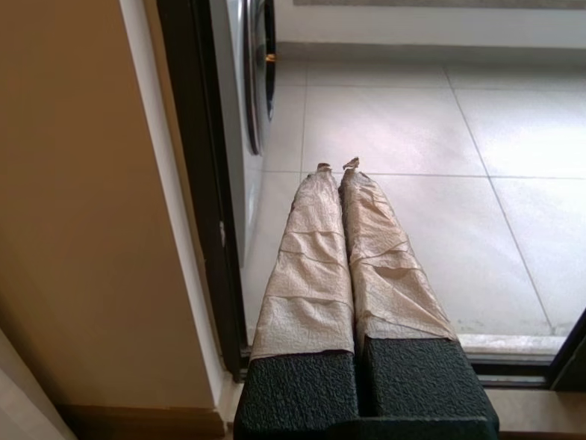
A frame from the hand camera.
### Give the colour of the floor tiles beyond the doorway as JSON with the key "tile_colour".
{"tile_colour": "light grey"}

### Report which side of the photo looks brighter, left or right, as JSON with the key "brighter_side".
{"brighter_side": "right"}

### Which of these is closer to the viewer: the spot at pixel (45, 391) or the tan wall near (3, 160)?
the tan wall near (3, 160)

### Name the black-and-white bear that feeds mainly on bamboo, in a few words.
the giant panda

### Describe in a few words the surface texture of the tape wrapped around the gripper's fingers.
wrinkled and creped

